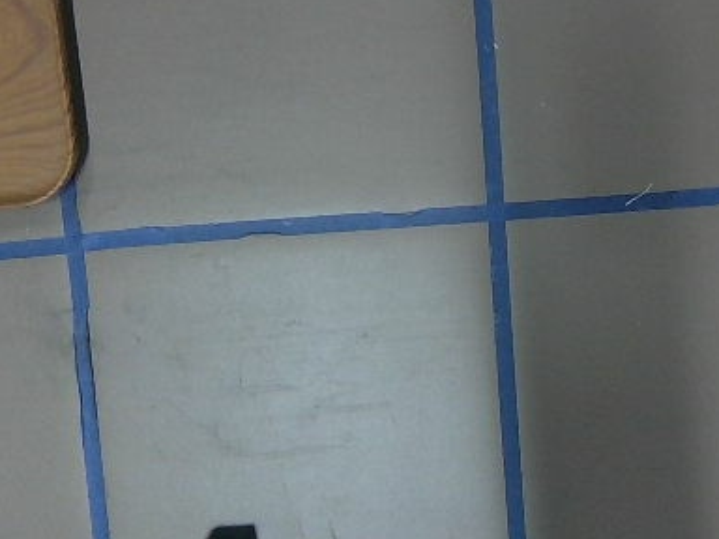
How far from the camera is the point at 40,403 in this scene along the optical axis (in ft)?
1.732

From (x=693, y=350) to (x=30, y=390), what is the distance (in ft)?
1.249

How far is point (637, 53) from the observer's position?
0.460 meters

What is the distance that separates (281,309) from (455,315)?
99 millimetres

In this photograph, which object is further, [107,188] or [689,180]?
[107,188]

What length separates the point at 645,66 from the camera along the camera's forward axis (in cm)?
46.1

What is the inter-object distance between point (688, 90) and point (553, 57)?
7.7 centimetres

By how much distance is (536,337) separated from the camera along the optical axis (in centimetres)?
48.5

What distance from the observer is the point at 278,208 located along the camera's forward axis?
19.56 inches

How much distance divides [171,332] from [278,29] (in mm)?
183

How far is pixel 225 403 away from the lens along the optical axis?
513 mm

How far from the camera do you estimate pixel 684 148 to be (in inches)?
18.21

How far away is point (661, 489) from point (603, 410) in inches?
2.22

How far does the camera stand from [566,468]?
49.1 cm

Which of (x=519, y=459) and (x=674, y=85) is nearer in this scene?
(x=674, y=85)

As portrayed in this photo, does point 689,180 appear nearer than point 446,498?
Yes

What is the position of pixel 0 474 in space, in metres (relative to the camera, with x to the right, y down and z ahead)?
(-0.207, 0.119, 0.536)

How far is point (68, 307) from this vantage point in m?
0.519

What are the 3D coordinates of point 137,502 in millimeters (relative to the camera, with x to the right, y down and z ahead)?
(-127, 135, 527)

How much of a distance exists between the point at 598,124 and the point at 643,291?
0.097 m

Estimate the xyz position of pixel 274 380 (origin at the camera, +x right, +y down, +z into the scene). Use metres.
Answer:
(-0.048, 0.064, 0.508)
